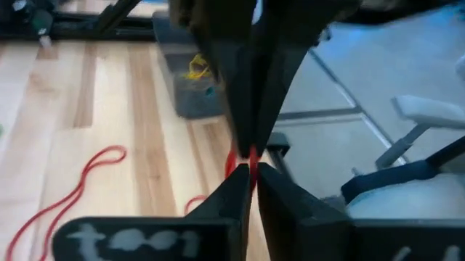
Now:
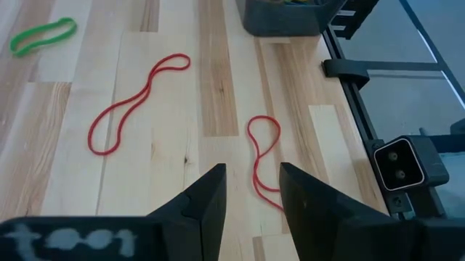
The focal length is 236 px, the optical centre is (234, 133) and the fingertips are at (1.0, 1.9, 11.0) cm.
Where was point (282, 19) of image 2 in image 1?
[207, 103]
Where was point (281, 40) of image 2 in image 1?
[210, 120]
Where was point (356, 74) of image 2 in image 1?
[279, 144]
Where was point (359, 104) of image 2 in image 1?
[285, 170]
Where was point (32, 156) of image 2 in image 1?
out of view
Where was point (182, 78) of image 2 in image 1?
[118, 170]
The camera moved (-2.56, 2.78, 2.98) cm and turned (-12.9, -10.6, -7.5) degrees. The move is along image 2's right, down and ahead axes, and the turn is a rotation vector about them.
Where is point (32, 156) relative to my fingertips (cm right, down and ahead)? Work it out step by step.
In image 1: out of view, so can't triangulate
Estimated depth ≈ 21.5 cm
Right of the camera ≈ -18.6 cm
Down from the camera ≈ 2.1 cm
From the fingertips = (right, down, depth) - fingertips = (-18.6, 2.1, 21.5) - (1.0, 1.9, 11.0) = (-19.6, 0.2, 10.5) cm
Between the fingers? no
